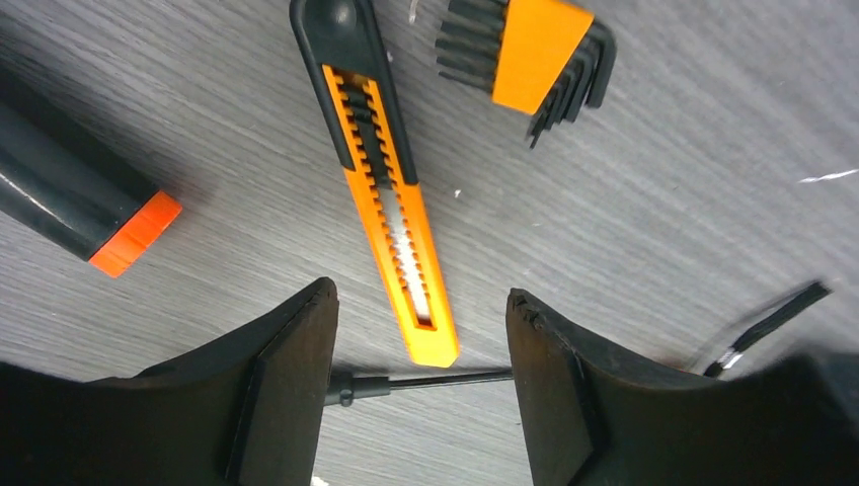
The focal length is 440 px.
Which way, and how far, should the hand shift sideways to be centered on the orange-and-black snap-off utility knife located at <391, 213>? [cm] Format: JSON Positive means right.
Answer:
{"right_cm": -1.1}
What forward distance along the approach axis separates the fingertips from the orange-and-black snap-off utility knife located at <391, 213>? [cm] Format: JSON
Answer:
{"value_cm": 3.1}
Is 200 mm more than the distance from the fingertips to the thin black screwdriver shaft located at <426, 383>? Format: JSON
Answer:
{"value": true}
